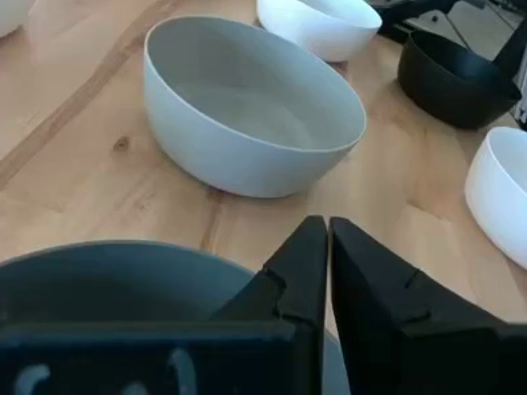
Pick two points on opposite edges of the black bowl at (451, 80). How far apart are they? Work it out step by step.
Physical size: about 13.7 cm
Edge pixels: (400, 57), (506, 110)
Size in pixels = sqrt((506 - 400)^2 + (110 - 57)^2) = 119 px
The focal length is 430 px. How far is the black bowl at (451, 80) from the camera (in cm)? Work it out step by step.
Distance from the camera = focal length * physical size / size in pixels = 430 * 13.7 / 119 = 49.5 cm
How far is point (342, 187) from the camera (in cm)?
33.7
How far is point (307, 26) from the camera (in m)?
0.453
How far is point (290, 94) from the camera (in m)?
0.358
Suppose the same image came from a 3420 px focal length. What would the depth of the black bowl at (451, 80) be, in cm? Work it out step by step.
Distance from the camera = focal length * physical size / size in pixels = 3420 * 13.7 / 119 = 393.7 cm
